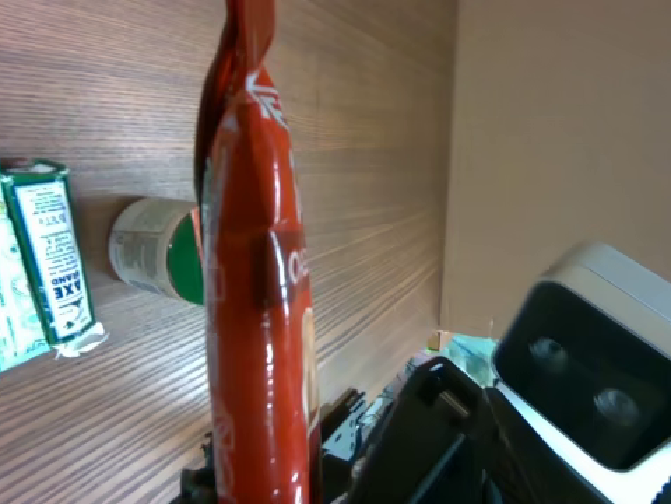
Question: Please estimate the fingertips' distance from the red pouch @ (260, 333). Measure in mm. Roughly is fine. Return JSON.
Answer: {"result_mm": 42}

